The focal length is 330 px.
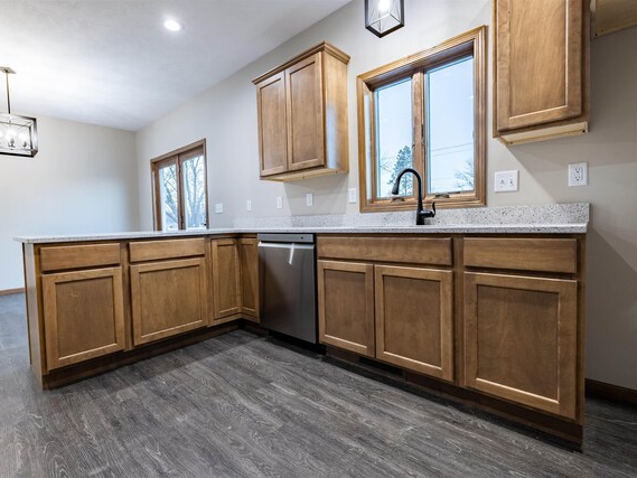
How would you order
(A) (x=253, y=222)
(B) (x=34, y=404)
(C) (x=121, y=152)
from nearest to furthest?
(B) (x=34, y=404)
(A) (x=253, y=222)
(C) (x=121, y=152)

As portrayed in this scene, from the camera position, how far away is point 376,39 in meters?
2.41

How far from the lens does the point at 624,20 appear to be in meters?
1.54

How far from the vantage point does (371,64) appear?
2.45m

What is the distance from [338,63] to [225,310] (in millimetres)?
2198

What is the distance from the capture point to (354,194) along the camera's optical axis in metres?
2.61

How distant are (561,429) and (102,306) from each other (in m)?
2.51

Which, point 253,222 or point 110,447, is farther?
point 253,222

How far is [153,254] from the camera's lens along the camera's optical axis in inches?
90.4

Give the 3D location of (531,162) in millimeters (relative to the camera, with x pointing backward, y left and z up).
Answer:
(-1827, -1169, 419)

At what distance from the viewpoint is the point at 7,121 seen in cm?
294

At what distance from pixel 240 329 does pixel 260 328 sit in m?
0.26

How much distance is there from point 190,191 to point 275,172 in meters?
2.34

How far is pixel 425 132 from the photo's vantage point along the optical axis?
226cm

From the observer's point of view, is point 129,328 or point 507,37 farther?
point 129,328

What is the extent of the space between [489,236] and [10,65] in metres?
4.67

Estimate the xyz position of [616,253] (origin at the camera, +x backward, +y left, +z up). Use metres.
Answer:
(-1.65, -1.47, -0.07)

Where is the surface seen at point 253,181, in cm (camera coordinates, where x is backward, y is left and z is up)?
(-351, 71, 62)

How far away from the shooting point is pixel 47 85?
3.75 meters

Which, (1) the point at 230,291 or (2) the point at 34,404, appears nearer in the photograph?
(2) the point at 34,404

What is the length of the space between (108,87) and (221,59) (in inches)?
64.0

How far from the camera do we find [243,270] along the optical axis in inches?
113

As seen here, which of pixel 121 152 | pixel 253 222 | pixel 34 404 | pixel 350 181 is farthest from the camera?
pixel 121 152
